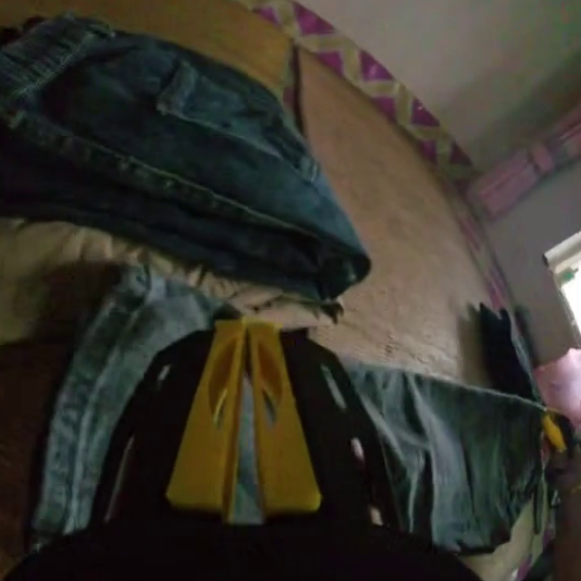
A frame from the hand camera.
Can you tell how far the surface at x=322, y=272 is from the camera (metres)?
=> I'd say 0.359 metres.
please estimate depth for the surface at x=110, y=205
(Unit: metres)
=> Around 0.205 metres.
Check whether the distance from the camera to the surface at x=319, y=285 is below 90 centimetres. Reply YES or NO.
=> YES
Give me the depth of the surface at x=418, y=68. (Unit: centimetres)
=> It's roughly 161.5 centimetres from the lens.
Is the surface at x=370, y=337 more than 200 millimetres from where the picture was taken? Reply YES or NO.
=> YES
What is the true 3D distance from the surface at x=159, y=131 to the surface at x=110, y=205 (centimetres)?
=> Estimated: 7.6 centimetres.
